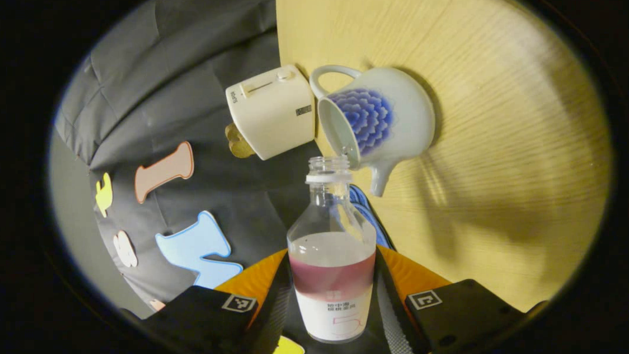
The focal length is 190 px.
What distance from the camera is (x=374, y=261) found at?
12.1 cm

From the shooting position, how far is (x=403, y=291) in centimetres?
7.5

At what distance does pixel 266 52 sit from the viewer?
0.46 metres

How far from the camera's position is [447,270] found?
0.592 feet

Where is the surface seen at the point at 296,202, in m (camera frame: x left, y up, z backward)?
(0.049, -0.078, -0.502)

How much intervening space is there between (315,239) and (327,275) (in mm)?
28

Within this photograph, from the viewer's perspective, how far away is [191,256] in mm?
454

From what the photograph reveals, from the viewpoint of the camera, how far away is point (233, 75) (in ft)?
1.55

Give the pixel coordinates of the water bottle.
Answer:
(332,271)

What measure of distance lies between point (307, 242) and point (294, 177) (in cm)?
41.4

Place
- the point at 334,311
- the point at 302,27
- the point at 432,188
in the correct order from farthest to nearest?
the point at 302,27
the point at 432,188
the point at 334,311

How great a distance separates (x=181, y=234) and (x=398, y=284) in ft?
2.05

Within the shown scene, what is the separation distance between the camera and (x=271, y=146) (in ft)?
1.38

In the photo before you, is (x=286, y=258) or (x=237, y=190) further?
(x=237, y=190)

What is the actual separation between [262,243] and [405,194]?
0.41m

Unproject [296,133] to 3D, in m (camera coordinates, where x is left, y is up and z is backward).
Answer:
(0.042, 0.112, -0.415)

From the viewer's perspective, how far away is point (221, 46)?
1.237ft

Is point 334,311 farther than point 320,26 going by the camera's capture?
No
